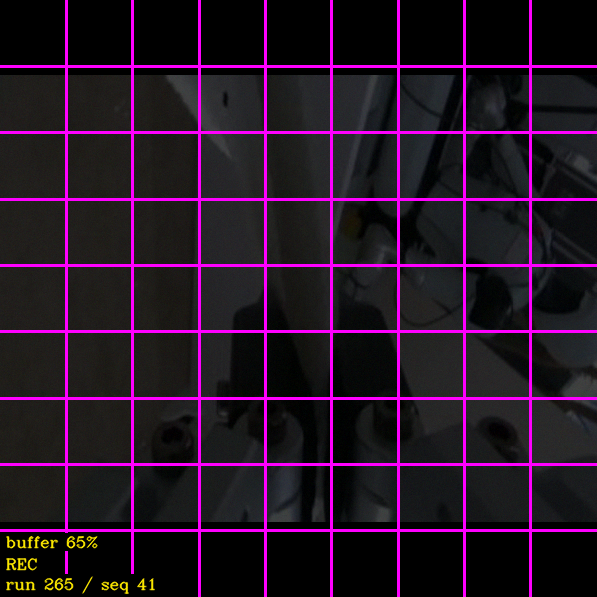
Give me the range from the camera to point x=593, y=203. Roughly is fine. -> Around 3.7 metres.
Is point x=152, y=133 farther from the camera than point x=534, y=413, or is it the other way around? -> Point x=534, y=413.
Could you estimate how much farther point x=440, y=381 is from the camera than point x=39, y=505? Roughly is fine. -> Around 1.0 metres.
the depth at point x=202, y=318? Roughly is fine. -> Around 1.5 metres.
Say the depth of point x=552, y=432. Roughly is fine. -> Around 2.2 metres.
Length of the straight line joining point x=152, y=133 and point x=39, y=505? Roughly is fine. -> Around 0.9 metres.
